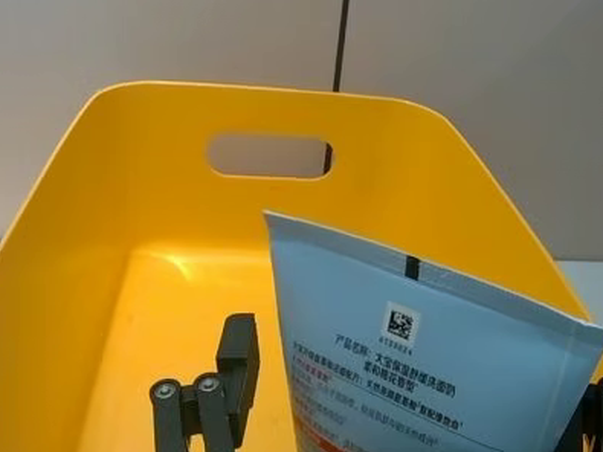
please estimate depth for the point at column 480, row 48
37.4 centimeters
Is the pale-blue tube seen at column 428, row 336 set back farther from the camera than the point at column 553, row 167?
no
How far is the point at column 20, row 339 from me, looking through this camera?
21.8 centimeters
For this image, is the camera closer to the point at column 467, row 254 or not, when compared with the point at column 49, row 377?
no
Estimate how far the point at column 480, row 48 lies from the point at column 191, row 410 in the physical scene.
31.0 centimeters
